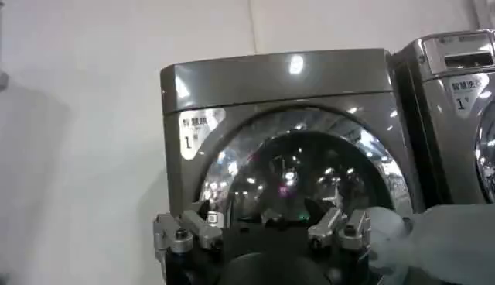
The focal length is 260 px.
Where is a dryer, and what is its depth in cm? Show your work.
Position in the image: (284, 130)
Opposite edges: (166, 146), (403, 130)
Span in the image = √((403 - 166)² + (146 - 130)²) = 238 px
Physical span ≈ 64.5 cm
Distance = focal length · physical span / span in the image = 260 · 64.5 / 238 = 70.5 cm
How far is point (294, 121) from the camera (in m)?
0.660
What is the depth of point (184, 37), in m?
1.501
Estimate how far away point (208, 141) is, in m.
0.645
